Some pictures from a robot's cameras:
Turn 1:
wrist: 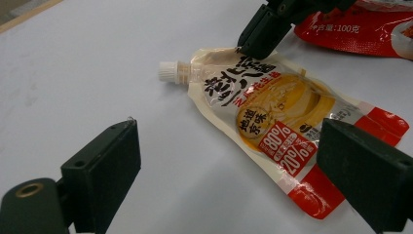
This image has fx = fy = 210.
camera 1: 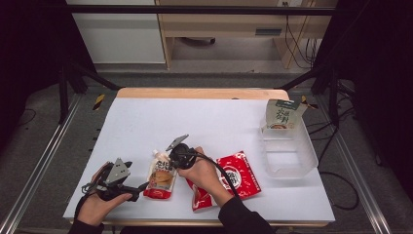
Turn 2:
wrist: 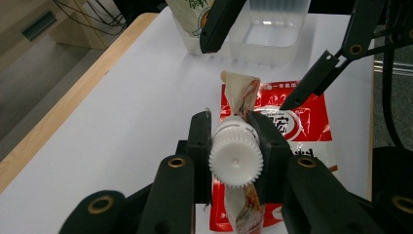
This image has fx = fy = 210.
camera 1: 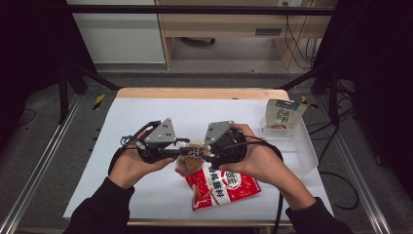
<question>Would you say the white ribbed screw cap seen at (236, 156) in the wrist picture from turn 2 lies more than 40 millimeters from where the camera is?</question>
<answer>Yep.</answer>
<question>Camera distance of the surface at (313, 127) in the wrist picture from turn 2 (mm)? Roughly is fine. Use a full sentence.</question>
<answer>The surface at (313, 127) in the wrist picture from turn 2 sits 298 millimeters from the camera.</answer>
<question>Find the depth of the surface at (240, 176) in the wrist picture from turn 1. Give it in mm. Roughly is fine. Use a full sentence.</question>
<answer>The surface at (240, 176) in the wrist picture from turn 1 appears at a camera distance of 143 millimeters.</answer>
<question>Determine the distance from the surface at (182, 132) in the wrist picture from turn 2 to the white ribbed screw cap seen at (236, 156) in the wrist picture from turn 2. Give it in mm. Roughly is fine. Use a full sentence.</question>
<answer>As the crow flies, the surface at (182, 132) in the wrist picture from turn 2 to the white ribbed screw cap seen at (236, 156) in the wrist picture from turn 2 is 272 millimeters.</answer>
